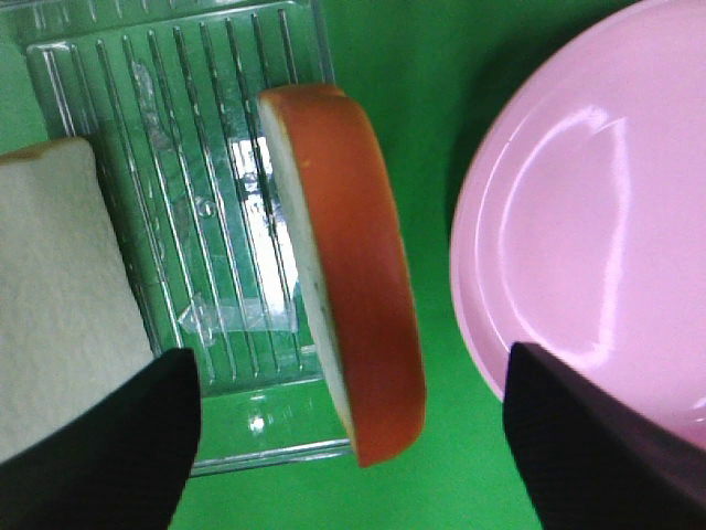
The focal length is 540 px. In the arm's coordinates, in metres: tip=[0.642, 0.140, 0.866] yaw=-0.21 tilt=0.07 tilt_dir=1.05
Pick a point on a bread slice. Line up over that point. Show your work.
Bread slice: pixel (337, 199)
Where the gripper would land: (350, 384)
Gap right in the image ≈ -0.003 m
Gap up in the image ≈ 0.040 m
Image right, in the arm's axes = (cos(yaw), sin(yaw)) = (cos(-0.21), sin(-0.21)) = (0.978, -0.208)
Image up, in the arm's axes = (-sin(yaw), cos(yaw)) = (0.208, 0.978)
Move = gap right × image right + gap up × image up = -0.003 × (0.978, -0.208) + 0.040 × (0.208, 0.978) = (0.005, 0.040) m
Goal = tip + move = (0.642, 0.140) + (0.005, 0.040) = (0.647, 0.180) m
Length of the move = √(0.005² + 0.040²) = 0.040 m
Already lined up (within 0.02 m)? 0.040 ≥ 0.02, so no
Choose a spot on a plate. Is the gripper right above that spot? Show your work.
Plate: pixel (579, 232)
Where the gripper would land: (350, 384)
Gap right in the image ≈ 0.108 m
Gap up in the image ≈ 0.000 m
Image right, in the arm's axes = (cos(yaw), sin(yaw)) = (cos(-0.21), sin(-0.21)) = (0.978, -0.208)
Image up, in the arm's axes = (-sin(yaw), cos(yaw)) = (0.208, 0.978)
Move = gap right × image right + gap up × image up = 0.108 × (0.978, -0.208) + 0.000 × (0.208, 0.978) = (0.106, -0.022) m
Goal = tip + move = (0.642, 0.140) + (0.106, -0.022) = (0.748, 0.118) m
Length of the move = √(0.106² + (-0.022)²) = 0.108 m
Lined up (within 0.02 m)? 0.108 ≥ 0.02, so no
